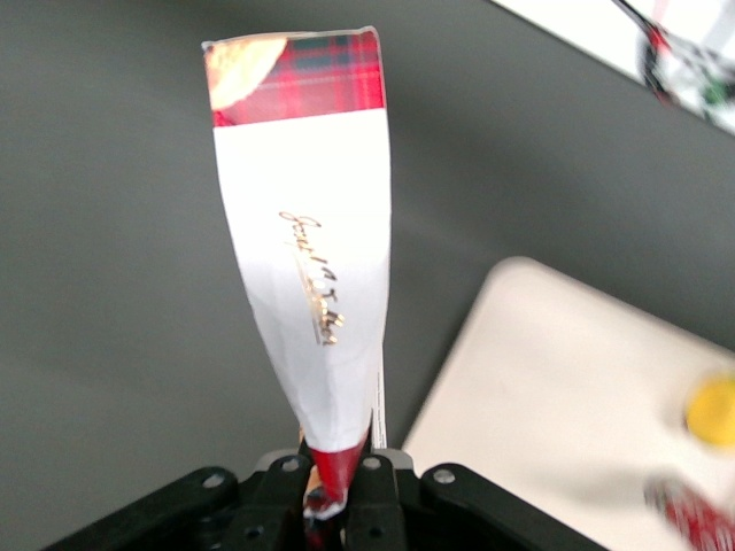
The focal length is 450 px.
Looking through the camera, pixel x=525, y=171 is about 17.2 inches away.
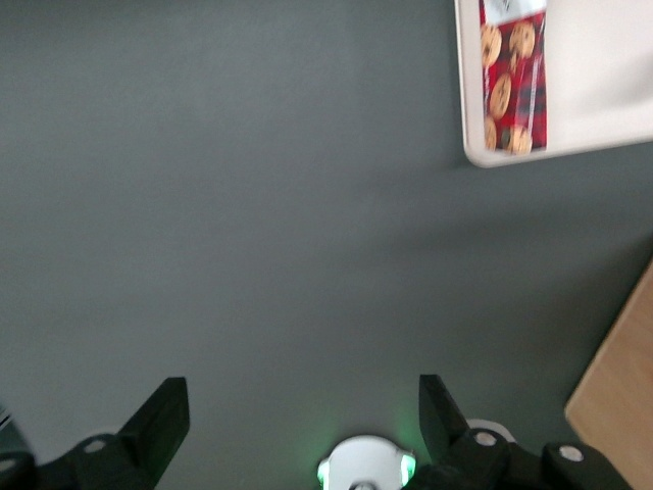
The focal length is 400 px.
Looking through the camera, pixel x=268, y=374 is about 27.2 inches away.
